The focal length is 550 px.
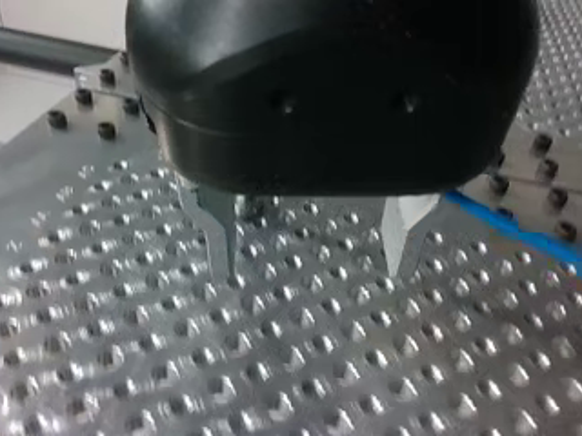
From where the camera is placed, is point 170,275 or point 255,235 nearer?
point 170,275

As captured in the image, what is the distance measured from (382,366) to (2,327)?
137 mm

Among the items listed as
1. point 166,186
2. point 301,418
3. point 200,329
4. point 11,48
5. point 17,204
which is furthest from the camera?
point 11,48

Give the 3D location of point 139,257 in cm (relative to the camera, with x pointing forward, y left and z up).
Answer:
(23.1, 6.4, -1.7)

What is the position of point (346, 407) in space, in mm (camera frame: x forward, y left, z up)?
(185, -18, -64)

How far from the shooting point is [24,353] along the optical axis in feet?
0.609

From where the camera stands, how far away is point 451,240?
0.866 ft

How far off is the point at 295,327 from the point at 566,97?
304 mm

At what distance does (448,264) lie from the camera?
0.250 m

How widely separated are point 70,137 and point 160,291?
0.128 metres

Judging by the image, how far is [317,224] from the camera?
0.262 metres

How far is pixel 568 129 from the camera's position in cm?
36.7

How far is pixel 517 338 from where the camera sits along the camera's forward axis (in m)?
0.220

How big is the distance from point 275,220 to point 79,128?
13.0 cm

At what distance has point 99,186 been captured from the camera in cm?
26.7

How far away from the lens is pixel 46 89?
1749mm

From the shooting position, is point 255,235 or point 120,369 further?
point 255,235
